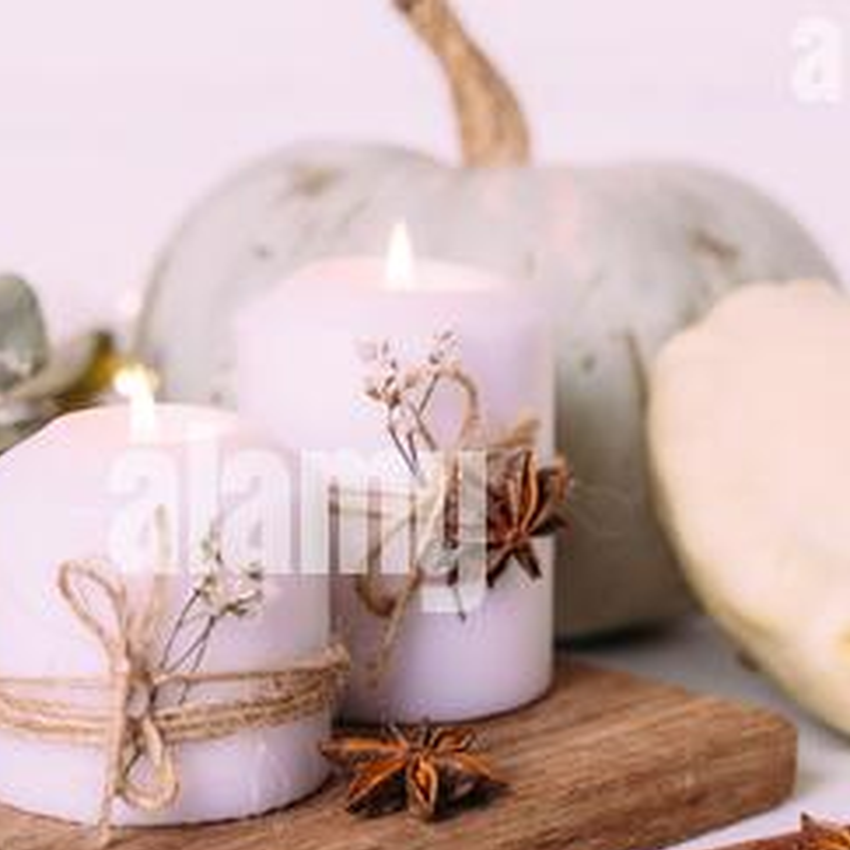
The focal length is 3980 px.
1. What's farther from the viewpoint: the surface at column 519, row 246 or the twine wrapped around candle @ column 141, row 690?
The surface at column 519, row 246
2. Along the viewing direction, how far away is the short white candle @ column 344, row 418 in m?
0.811 m
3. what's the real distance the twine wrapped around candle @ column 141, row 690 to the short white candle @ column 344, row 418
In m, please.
0.097 m
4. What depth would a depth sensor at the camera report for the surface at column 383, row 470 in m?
0.807 m
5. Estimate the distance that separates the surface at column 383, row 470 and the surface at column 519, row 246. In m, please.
0.134 m
